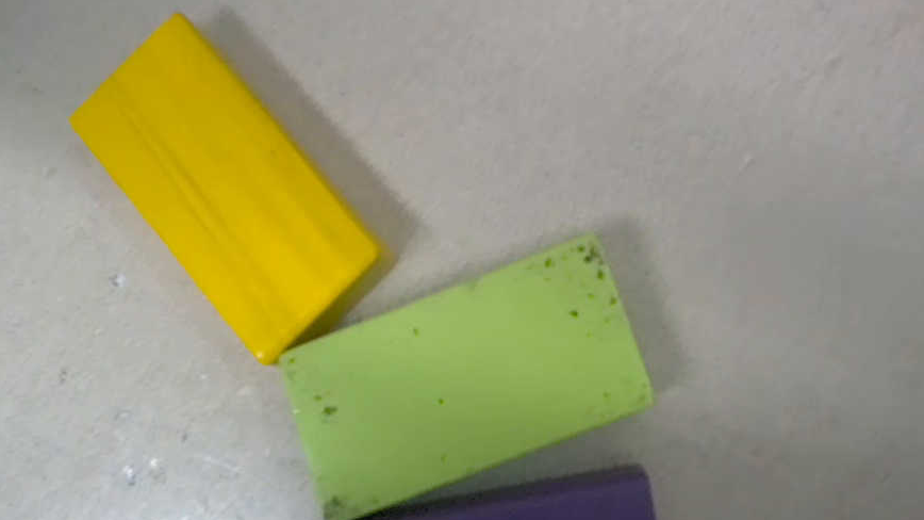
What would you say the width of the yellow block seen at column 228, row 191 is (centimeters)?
2.9 cm
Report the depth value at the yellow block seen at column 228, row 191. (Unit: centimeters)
13.3 cm
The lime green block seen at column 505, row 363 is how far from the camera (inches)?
4.9 in
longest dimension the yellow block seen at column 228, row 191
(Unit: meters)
0.060 m
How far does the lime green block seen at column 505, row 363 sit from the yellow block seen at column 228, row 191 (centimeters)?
5.9 cm
